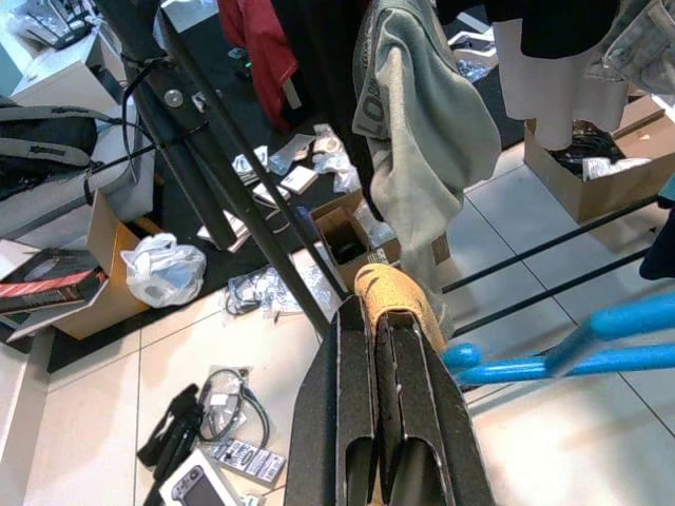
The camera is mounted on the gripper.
Which one is deeper in the image, the spot at (540, 431) or the spot at (434, 475)? -> spot at (540, 431)
Which one is deeper in the image, the spot at (173, 242) or the spot at (658, 66)? -> spot at (173, 242)
Estimate how far from the lens the spot at (52, 451) is. I need it in cm. Number only. -> 111.3
From where this photo was taken, how far away is the spot at (277, 315)? I need it in cm. Number only. -> 115.1
Any idea how far the spot at (540, 431) is from the spot at (173, 242)? I need it in cm. Number only. -> 101.0
Please give distance of the spot at (658, 66) from the spot at (434, 475). I need it in cm. Number only. -> 48.4
